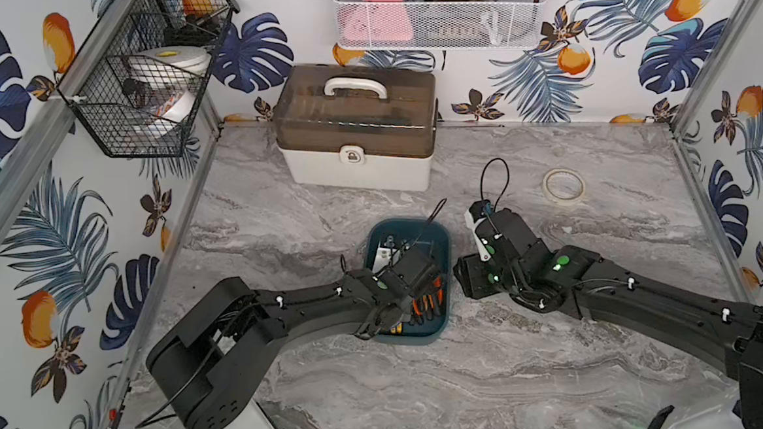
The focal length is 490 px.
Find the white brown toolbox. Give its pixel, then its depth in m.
(370, 125), 0.939 m
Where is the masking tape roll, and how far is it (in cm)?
(576, 197), 108.9 cm
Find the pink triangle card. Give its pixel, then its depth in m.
(381, 16), 0.885 m
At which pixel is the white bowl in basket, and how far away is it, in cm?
(171, 78), 81.9 cm
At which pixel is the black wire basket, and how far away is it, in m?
(136, 83), 0.820 m
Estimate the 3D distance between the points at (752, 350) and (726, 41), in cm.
83.3
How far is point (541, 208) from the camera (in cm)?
107.5
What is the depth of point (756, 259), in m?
0.992
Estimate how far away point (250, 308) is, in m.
0.503
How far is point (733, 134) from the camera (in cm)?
106.3
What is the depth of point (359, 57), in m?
1.116
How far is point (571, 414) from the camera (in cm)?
81.8
